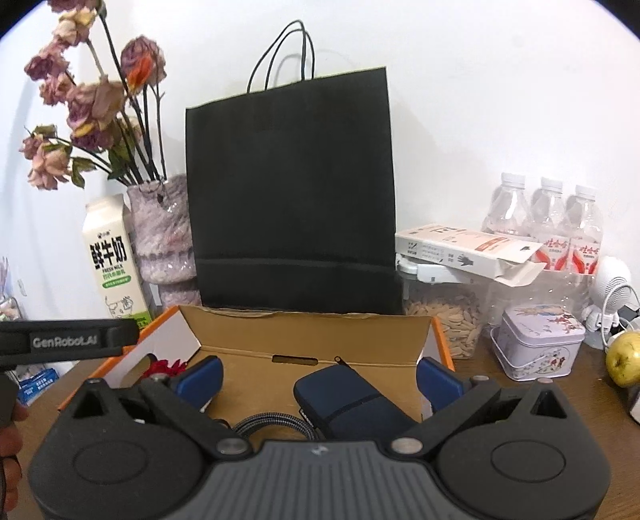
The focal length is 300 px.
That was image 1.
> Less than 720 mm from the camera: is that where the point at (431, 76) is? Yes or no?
Yes.
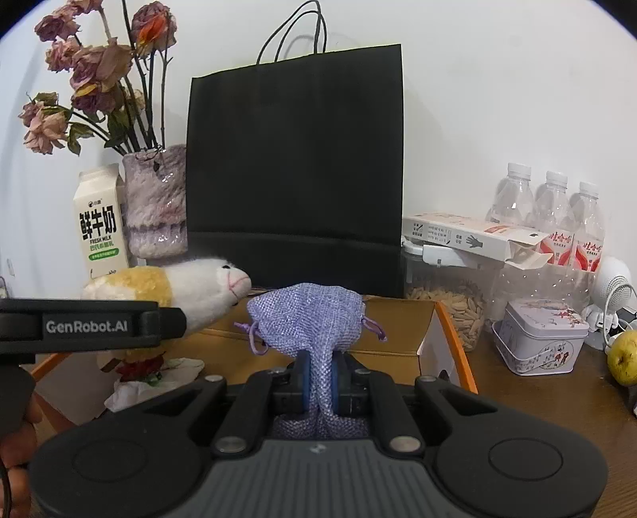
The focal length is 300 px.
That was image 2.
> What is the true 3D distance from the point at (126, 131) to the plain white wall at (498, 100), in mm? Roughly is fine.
501 mm.
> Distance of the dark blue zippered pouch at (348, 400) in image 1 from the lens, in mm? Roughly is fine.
256 mm.
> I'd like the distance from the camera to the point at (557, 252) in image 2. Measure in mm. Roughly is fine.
285 mm.
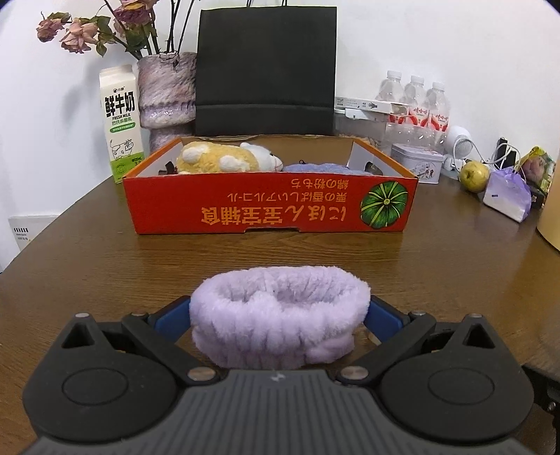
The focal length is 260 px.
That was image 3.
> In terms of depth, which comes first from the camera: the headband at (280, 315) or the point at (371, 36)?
The headband at (280, 315).
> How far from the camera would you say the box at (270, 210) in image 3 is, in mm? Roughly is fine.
267 mm.
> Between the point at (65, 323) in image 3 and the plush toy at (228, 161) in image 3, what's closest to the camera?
The point at (65, 323) in image 3.
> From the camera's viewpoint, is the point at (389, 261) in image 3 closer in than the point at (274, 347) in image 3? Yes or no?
No.
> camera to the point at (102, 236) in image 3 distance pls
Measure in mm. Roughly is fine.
274 mm.
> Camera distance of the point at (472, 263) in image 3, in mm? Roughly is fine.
242 mm.
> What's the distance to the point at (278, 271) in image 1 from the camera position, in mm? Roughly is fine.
337 mm.
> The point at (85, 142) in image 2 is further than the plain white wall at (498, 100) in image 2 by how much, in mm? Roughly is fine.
178 mm.
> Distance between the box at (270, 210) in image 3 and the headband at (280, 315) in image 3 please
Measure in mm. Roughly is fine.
164 mm.
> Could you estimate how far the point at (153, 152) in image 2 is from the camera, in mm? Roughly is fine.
295 mm.
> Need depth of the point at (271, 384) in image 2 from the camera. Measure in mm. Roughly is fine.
86 mm.
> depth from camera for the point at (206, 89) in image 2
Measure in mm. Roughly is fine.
270 mm.
